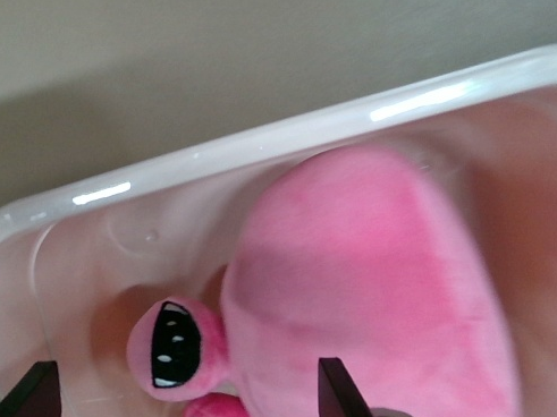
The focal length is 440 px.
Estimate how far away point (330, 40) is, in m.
0.292
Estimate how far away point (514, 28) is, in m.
0.277
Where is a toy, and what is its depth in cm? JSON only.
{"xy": [356, 267], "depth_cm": 21.9}
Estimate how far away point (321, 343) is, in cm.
22.0
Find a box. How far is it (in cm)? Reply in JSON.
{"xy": [56, 274], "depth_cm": 28.2}
